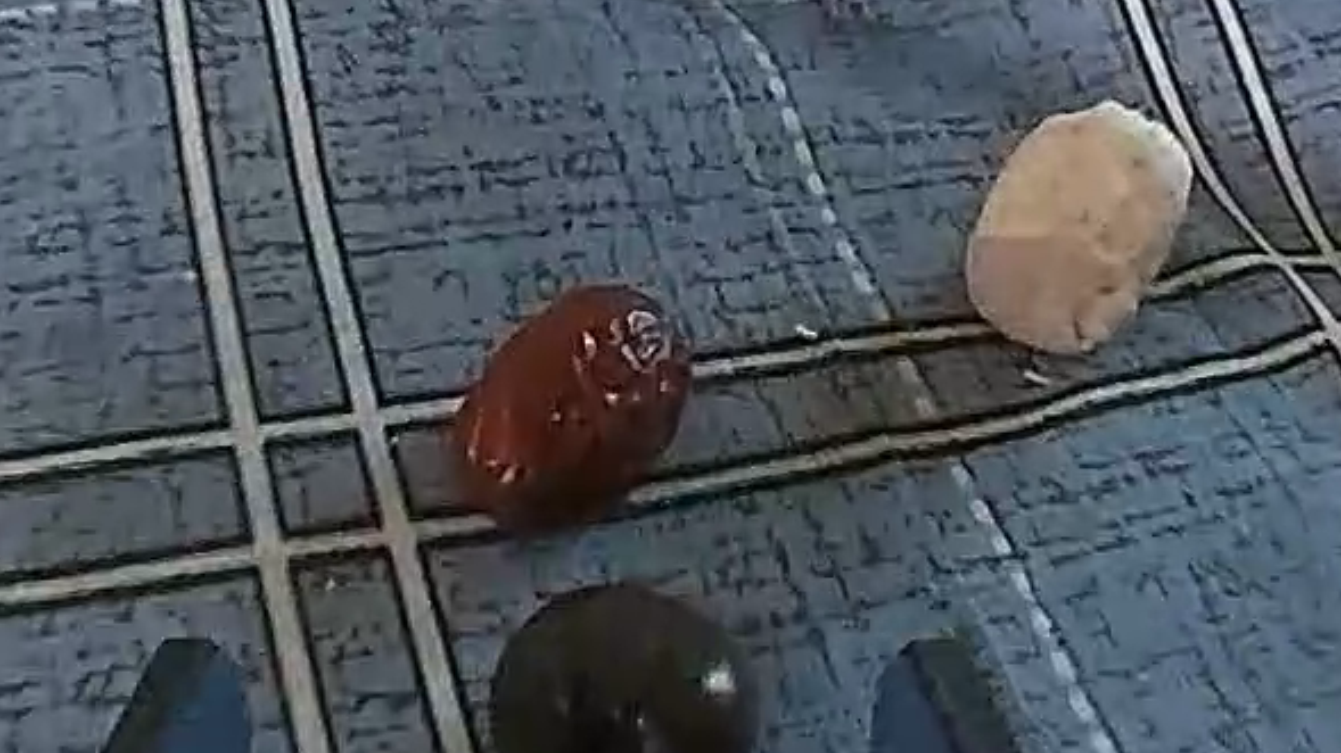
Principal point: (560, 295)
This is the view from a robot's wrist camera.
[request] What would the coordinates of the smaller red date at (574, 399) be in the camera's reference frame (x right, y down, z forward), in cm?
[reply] (0.1, 1.0, 15.0)
